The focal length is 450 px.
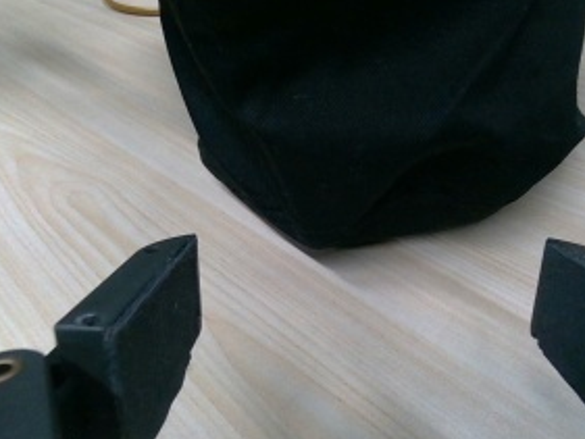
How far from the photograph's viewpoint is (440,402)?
12.9cm

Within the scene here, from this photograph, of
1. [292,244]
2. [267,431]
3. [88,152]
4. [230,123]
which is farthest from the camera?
[88,152]

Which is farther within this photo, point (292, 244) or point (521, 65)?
point (292, 244)

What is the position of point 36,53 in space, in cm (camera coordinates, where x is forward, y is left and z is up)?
(34.7, 18.9, 12.3)

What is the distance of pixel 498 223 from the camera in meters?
0.174

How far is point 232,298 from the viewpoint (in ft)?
0.541

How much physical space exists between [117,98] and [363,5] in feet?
0.673

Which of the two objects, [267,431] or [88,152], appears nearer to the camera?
[267,431]

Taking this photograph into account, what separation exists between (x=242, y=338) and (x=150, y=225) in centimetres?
7.3

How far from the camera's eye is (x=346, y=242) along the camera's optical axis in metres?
0.171

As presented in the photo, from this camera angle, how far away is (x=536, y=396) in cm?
12.6

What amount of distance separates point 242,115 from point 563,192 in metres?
0.138

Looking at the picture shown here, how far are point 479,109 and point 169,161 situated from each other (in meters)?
0.151

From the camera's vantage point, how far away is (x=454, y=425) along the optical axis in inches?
4.86

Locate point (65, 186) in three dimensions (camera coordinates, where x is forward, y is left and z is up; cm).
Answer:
(22.5, 10.9, 1.6)

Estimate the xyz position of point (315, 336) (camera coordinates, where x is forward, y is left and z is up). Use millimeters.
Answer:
(150, -8, -39)

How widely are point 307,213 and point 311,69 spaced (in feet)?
0.154

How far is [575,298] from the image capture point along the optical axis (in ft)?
0.271

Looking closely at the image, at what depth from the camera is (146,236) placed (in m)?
0.193

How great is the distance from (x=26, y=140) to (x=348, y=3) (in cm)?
21.4

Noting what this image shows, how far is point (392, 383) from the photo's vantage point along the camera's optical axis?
0.441 feet

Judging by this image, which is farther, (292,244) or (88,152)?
(88,152)

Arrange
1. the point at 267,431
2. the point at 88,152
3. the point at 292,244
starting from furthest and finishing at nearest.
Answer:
the point at 88,152 → the point at 292,244 → the point at 267,431
